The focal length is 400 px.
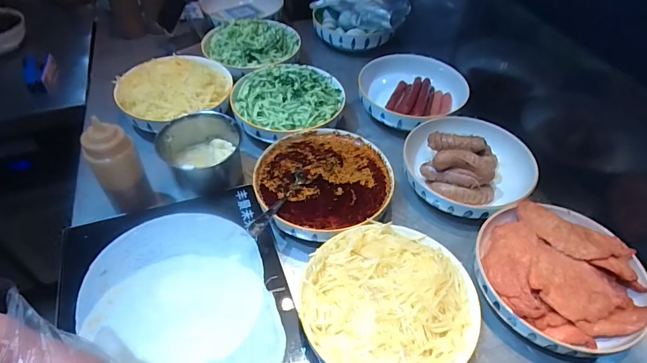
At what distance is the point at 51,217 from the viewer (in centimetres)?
102.3

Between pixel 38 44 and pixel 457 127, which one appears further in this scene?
pixel 38 44

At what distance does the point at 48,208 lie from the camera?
3.334ft

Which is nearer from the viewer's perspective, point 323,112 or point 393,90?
point 323,112

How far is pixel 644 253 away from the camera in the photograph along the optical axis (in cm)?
64.6

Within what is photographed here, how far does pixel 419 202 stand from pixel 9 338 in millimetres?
588

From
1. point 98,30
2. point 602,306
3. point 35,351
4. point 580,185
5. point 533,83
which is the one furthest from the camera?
point 98,30

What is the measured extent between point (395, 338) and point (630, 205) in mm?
498

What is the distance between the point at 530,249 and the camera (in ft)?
1.833

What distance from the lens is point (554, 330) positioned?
0.506 meters

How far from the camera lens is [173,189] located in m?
0.698

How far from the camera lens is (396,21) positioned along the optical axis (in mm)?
1019

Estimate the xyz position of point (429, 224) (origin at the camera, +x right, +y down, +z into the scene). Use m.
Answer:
(0.184, 0.075, 0.686)

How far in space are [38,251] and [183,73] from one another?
2.143 ft

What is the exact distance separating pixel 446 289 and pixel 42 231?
1.028 m

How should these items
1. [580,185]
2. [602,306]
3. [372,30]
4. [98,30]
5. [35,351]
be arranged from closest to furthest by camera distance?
[35,351] → [602,306] → [580,185] → [372,30] → [98,30]

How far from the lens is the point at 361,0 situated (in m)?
0.987

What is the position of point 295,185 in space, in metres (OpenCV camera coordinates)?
(-0.046, 0.006, 0.654)

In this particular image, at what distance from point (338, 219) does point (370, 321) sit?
17.3cm

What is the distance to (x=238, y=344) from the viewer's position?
50.7 cm

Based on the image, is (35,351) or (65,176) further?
(65,176)

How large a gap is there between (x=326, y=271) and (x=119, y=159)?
34.6 cm

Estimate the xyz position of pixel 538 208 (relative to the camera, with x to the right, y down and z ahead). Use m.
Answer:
(0.329, 0.042, 0.609)
